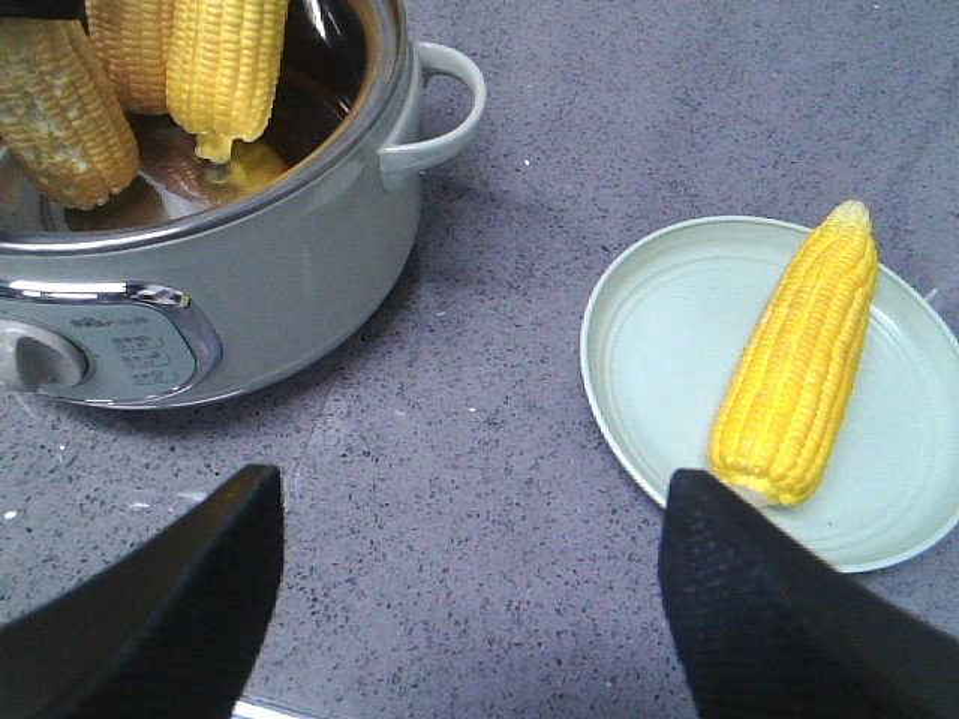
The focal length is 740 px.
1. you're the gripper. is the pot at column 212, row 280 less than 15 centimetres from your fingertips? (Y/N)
N
